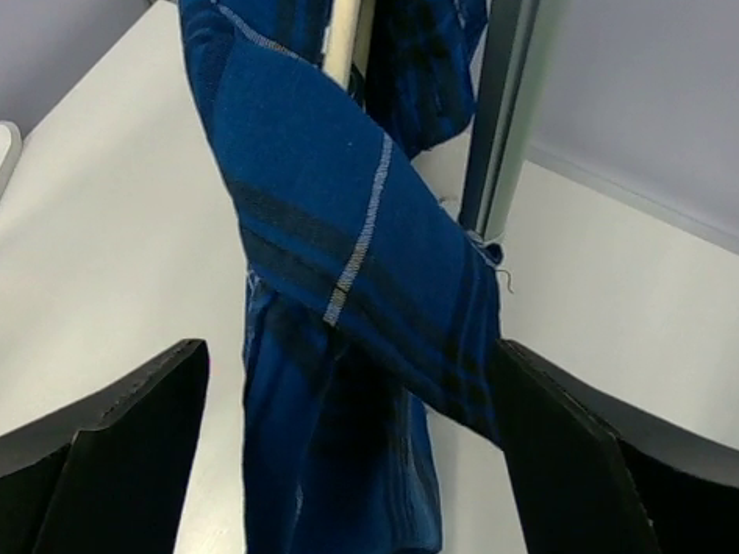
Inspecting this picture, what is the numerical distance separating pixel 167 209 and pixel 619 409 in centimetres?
60.9

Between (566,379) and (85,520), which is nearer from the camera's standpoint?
(85,520)

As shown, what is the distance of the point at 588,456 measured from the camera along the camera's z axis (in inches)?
3.51

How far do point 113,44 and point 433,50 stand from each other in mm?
723

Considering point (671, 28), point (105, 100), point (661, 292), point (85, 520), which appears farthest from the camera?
point (105, 100)

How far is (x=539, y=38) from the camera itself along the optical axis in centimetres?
14.9

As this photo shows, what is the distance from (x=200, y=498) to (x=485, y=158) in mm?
443

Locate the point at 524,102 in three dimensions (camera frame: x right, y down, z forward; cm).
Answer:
(4.3, -4.9, 17.0)

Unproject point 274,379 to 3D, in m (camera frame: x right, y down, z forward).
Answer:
(-0.019, 0.021, 0.123)

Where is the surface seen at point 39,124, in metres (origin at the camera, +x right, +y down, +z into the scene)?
(-0.383, -0.178, 0.692)

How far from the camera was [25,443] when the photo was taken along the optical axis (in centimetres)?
8.4

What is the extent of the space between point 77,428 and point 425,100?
155 millimetres

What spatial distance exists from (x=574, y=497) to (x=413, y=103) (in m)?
0.147

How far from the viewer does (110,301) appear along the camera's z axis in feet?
1.979

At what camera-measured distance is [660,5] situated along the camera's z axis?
45.2 cm

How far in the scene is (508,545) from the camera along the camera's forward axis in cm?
50.7

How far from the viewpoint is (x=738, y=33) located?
438mm

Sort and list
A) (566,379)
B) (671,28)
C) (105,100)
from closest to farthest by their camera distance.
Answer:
(566,379)
(671,28)
(105,100)

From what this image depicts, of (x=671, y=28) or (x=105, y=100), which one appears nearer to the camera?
(x=671, y=28)

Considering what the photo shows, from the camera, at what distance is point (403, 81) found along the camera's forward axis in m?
0.204

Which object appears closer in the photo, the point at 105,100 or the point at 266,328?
the point at 266,328

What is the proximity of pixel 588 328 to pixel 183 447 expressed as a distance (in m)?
0.513

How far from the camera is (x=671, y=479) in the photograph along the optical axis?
0.067m
